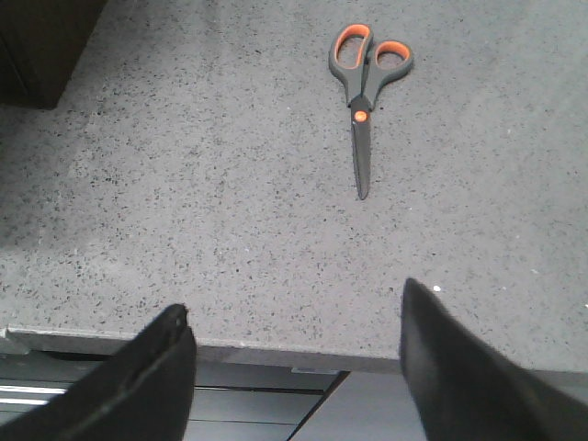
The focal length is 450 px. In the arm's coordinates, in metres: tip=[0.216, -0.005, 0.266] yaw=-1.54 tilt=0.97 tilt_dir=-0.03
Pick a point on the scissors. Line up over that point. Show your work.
Scissors: at (362, 78)
Where the gripper would land: (275, 436)
Offset right in the picture ~ 0.074 m
Offset up in the picture ~ 0.290 m
Picture right, in the arm's axes = (cos(yaw), sin(yaw)) = (cos(-1.54), sin(-1.54)) = (0.031, -1.000)
Picture up, in the arm's axes = (-sin(yaw), cos(yaw)) = (1.000, 0.031)
Move = offset right * picture right + offset up * picture up = 0.074 * (0.031, -1.000) + 0.290 * (1.000, 0.031) = (0.292, -0.065) m
Goal = tip + move = (0.216, -0.005) + (0.292, -0.065) = (0.508, -0.070) m
Distance to move = sqrt(0.292**2 + (-0.065)**2) = 0.299 m
Lined up already (within 0.02 m)? 0.299 >= 0.02, so no
